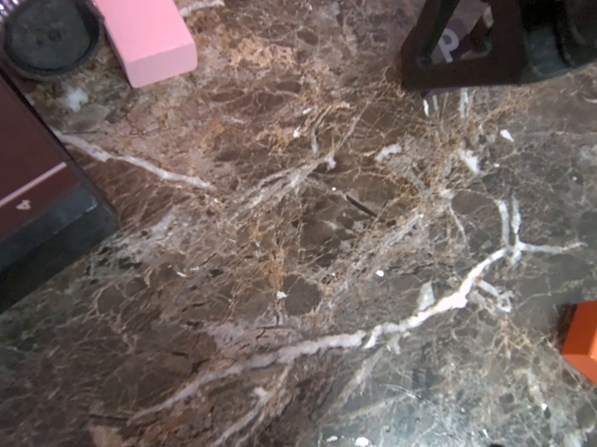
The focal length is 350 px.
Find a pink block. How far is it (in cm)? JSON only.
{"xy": [145, 24], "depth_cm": 13.5}
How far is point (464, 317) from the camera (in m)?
0.162
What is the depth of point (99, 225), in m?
0.118
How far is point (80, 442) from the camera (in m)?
0.117
